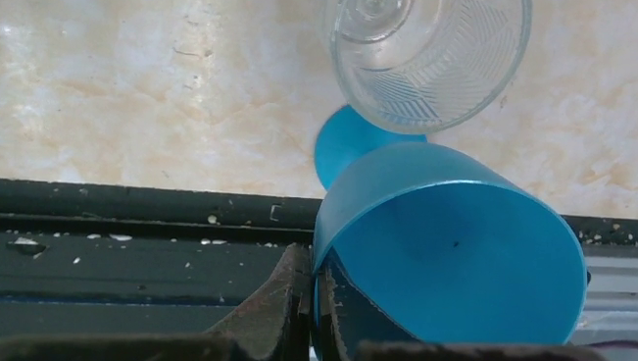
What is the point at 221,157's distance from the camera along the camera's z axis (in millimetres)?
278

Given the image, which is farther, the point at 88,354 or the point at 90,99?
the point at 90,99

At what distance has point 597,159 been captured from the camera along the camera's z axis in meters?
0.310

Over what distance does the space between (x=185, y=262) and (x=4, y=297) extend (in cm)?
13.7

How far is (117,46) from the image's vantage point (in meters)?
0.236

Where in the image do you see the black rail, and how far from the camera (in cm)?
(86, 238), 29.7 cm

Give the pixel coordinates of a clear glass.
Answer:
[423,33]

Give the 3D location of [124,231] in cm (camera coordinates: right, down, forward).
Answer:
(-13.8, 3.6, 30.2)

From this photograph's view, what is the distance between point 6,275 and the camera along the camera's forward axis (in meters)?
0.304

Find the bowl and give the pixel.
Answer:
(458, 238)

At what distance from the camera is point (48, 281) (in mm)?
311

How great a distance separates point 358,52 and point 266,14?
0.056 meters

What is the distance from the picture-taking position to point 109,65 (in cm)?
24.1

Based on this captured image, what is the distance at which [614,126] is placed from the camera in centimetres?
29.7

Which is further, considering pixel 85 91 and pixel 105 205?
pixel 105 205

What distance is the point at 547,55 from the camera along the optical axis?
0.265m

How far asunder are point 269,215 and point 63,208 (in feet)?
0.459

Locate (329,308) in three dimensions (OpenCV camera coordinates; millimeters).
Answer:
(2, 26, 87)

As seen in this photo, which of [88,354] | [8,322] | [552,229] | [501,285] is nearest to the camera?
[88,354]

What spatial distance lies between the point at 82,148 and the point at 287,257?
0.202 meters
